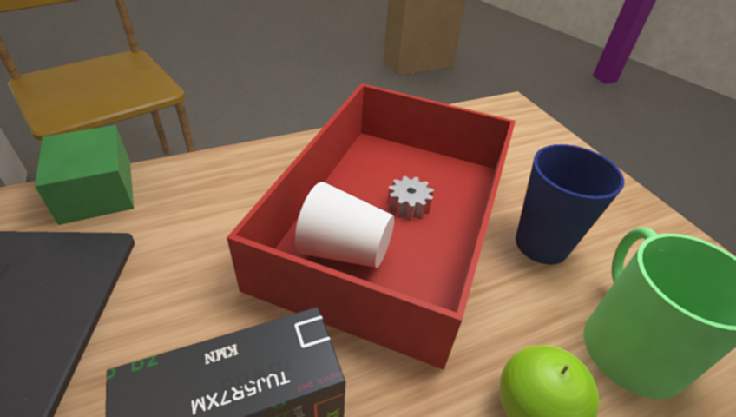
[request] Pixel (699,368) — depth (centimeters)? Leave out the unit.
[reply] 32.8
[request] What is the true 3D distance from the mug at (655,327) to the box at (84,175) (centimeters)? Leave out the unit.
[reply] 52.3
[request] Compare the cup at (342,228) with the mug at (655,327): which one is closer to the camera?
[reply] mug
